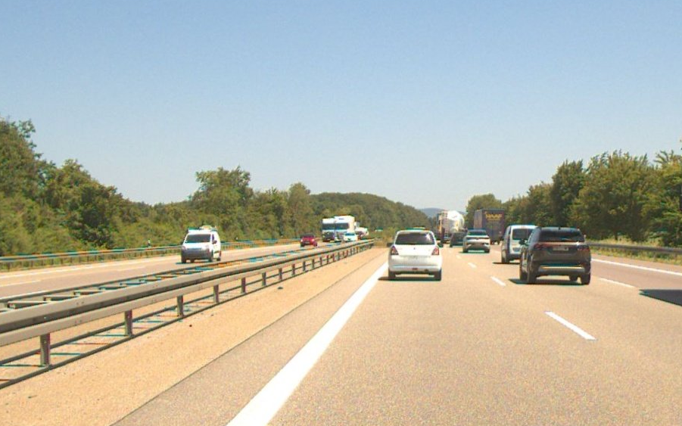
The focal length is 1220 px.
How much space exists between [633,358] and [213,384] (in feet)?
17.8

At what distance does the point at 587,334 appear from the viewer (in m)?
17.9

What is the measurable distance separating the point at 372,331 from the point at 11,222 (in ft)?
195

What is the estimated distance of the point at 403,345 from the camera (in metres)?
16.5

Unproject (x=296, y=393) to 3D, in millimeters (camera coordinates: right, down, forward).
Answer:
(-417, 1633, 11662)

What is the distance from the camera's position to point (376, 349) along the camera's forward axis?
52.1 ft

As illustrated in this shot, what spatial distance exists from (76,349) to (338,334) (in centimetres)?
388

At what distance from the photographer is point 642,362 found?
14135 millimetres

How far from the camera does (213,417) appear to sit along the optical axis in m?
10.2

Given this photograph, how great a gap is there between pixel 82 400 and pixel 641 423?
16.3 feet

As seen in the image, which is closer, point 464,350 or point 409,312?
point 464,350

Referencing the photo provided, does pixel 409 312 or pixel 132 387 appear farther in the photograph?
pixel 409 312

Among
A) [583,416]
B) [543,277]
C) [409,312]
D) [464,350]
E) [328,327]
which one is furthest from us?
[543,277]

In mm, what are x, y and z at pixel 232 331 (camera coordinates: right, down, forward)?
(-1637, 1716, 18654)

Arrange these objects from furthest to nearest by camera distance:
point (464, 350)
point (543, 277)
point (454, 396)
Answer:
point (543, 277) → point (464, 350) → point (454, 396)

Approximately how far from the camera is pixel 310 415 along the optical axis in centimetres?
1032

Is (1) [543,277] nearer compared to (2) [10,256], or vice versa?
(1) [543,277]

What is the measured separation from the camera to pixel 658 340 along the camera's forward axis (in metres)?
17.2

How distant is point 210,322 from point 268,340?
3489 mm

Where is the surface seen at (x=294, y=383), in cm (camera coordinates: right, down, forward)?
(-48, 169, 1278)

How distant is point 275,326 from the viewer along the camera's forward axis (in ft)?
64.1

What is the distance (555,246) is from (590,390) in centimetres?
2337

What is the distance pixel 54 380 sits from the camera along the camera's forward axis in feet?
41.9
